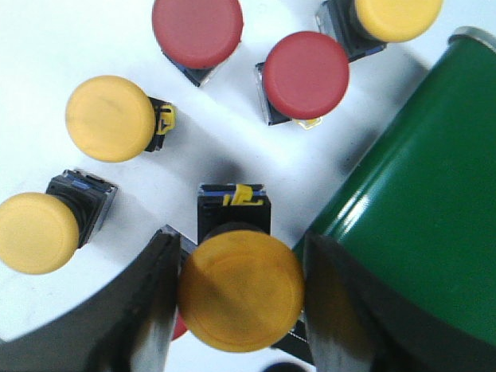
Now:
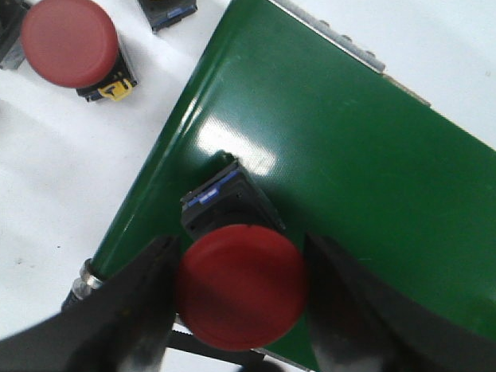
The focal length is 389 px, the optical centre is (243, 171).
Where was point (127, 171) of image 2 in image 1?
[283, 193]
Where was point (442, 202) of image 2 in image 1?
out of view
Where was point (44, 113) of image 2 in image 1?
[219, 129]
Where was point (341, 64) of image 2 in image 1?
out of view
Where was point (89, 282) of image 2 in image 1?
hidden
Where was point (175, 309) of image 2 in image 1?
on the gripper
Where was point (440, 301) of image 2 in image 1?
out of view
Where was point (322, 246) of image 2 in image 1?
on the gripper
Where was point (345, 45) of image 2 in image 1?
out of view
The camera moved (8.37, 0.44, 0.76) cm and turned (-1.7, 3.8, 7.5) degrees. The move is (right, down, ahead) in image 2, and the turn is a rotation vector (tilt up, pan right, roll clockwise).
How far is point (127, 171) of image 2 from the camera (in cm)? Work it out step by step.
In image 1: (283, 193)
Lens distortion: small
With the camera's turn undone = (283, 193) rotated by (1.7, -3.8, -7.5) degrees = (259, 178)
Shift in x = 259 − 127 = 132 px
Pixels from centre = 259 − 243 = 16 px
Depth = (focal length × move right − pixels from centre × move ahead) ÷ shift = (389 × 8.37 − 16 × 0.76) ÷ 132 = (3255.93 − 12.16) ÷ 132 = 3243.77 ÷ 132 = 24.6 cm
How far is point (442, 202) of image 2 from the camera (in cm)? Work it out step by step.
In image 1: out of view, so can't triangulate
Depth by eye ≈ 20.8 cm
